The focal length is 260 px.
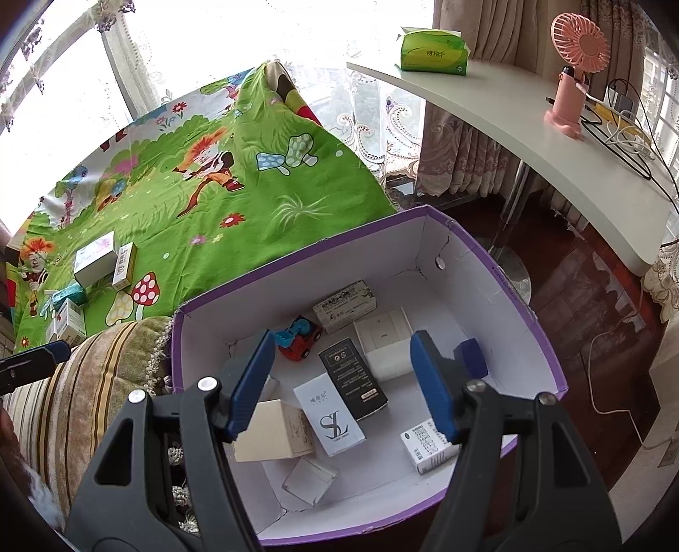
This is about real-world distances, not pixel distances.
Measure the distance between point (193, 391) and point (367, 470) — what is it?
24.3 centimetres

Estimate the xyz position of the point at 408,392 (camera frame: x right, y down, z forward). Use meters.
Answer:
(0.073, 0.144, 0.262)

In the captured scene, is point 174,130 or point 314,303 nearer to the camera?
point 314,303

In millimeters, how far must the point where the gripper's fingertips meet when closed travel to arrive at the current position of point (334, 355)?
147

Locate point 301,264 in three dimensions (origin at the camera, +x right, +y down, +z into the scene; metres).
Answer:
(-0.042, 0.000, 0.264)

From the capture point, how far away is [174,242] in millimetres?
305

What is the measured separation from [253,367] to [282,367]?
0.751 feet

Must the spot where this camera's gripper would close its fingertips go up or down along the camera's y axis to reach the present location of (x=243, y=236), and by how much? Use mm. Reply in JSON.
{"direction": "up", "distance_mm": 69}

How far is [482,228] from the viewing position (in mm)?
1015

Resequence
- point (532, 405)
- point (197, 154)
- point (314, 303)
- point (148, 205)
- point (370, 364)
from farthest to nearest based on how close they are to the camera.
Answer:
point (197, 154), point (148, 205), point (314, 303), point (370, 364), point (532, 405)

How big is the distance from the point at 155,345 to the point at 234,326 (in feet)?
0.355

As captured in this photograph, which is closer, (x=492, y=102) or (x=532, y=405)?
(x=532, y=405)

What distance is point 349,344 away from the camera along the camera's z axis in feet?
0.881

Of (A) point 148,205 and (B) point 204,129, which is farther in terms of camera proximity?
(B) point 204,129

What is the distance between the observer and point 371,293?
31.9 cm

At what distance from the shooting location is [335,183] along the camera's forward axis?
31.0 centimetres

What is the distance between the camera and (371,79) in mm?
570

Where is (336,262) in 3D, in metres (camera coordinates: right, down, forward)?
(-0.008, -0.002, 0.284)

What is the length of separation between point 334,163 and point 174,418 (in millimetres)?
317

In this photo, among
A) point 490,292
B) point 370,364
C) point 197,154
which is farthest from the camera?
point 197,154

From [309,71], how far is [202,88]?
0.300 m

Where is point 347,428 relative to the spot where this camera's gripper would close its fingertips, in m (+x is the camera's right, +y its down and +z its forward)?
(0.003, 0.123, 0.089)

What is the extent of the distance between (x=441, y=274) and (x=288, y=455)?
0.858ft

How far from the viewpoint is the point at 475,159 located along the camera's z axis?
2.900 ft

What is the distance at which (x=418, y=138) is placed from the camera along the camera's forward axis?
2.902 feet

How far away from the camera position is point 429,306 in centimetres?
32.2

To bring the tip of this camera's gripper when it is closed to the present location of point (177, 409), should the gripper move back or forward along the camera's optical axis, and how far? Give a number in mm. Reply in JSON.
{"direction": "back", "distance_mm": 70}
